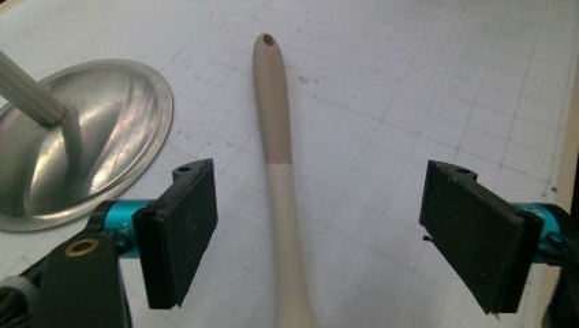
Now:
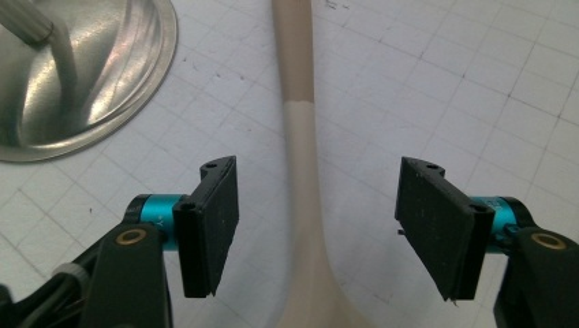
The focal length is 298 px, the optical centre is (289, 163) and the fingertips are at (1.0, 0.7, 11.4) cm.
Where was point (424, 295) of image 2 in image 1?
out of view
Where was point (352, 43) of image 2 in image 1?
[323, 110]
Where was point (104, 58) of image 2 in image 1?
[108, 134]
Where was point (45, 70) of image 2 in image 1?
[55, 147]
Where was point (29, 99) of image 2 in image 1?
[37, 173]
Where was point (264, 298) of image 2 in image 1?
out of view
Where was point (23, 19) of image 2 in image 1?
[41, 106]
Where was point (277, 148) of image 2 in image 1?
[262, 205]
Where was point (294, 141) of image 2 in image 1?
[276, 198]
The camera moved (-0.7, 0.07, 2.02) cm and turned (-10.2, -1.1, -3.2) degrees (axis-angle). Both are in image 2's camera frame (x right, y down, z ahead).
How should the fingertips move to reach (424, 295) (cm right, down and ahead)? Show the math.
In image 1: out of view, so can't triangulate
Depth by eye ≈ 12.2 cm
Right of the camera = (x - centre x) · depth / focal length = (424 - 289) · 12.2 / 298 = 5.5 cm
Down from the camera = (y - centre y) · depth / focal length = (295 - 163) · 12.2 / 298 = 5.4 cm
From the fingertips = (right, down, depth) - fingertips = (5.5, 5.4, 12.2) - (1.0, 0.7, 11.4) = (4.5, 4.7, 0.8) cm
Between the fingers? no
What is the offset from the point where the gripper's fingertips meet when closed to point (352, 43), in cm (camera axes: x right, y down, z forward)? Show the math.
In image 1: (323, 110)
Lens distortion: small
Without the rotation = (323, 110) rotated by (10.2, 1.1, 3.2) degrees = (335, 55)
Parallax in x = 335 - 352 = -17 px
Pixels from centre = 335 - 289 = 46 px
Depth = (focal length · move right - pixels from centre · move ahead) / parallax = (298 · (-0.7) - 46 · 2.02) / (-17) = (-208.6 - 92.92) / (-17) = -301.52 / (-17) = 17.7 cm
Right of the camera = (x - centre x) · depth / focal length = (352 - 289) · 17.7 / 298 = 3.7 cm
Down from the camera = (y - centre y) · depth / focal length = (43 - 163) · 17.7 / 298 = -7.1 cm
From the fingertips = (right, down, depth) - fingertips = (3.7, -7.1, 17.7) - (1.0, 0.7, 11.4) = (2.7, -7.8, 6.3) cm
Between the fingers? no
